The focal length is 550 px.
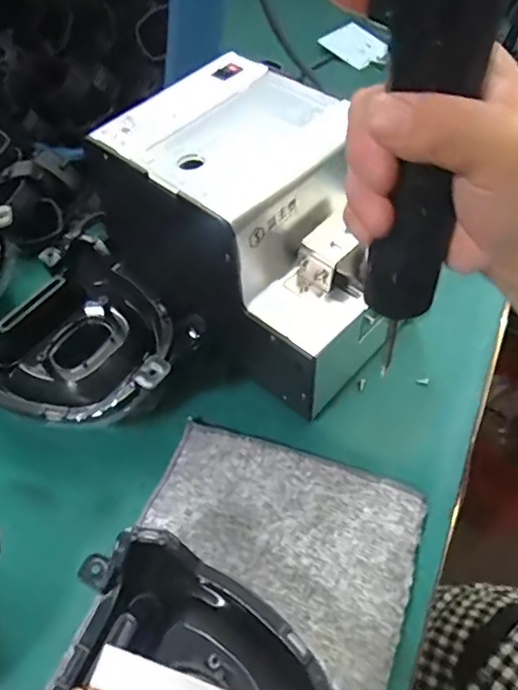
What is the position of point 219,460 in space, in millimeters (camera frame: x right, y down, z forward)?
(-25, 73, 344)

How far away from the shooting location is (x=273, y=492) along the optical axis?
13.01 inches

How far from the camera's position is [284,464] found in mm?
341

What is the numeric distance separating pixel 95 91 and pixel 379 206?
351 mm

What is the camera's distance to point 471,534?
1.102 meters

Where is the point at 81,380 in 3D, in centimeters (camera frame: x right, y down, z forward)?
(-11.7, 2.3, 36.0)

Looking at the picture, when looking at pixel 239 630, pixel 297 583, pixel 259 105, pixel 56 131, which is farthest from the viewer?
pixel 56 131

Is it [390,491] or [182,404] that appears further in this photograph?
[182,404]

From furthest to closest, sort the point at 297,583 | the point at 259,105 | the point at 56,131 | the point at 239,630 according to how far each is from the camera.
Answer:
the point at 56,131, the point at 259,105, the point at 297,583, the point at 239,630

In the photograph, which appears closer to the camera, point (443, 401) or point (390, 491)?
point (390, 491)

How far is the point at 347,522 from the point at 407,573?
4.2 cm

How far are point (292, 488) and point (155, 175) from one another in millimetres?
198

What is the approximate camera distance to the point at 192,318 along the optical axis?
37.0 cm

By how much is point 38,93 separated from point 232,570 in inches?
16.32

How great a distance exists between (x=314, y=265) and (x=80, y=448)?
7.65 inches

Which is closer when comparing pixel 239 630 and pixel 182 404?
pixel 239 630

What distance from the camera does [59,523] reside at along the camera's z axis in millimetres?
334

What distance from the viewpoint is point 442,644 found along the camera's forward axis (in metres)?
0.470

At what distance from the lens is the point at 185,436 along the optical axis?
35.7 centimetres

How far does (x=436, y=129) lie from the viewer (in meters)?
0.182

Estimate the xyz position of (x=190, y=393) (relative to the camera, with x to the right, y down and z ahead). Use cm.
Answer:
(-4.6, 3.3, 37.0)

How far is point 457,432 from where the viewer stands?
1.182 feet

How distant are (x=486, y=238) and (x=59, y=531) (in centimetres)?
28.6
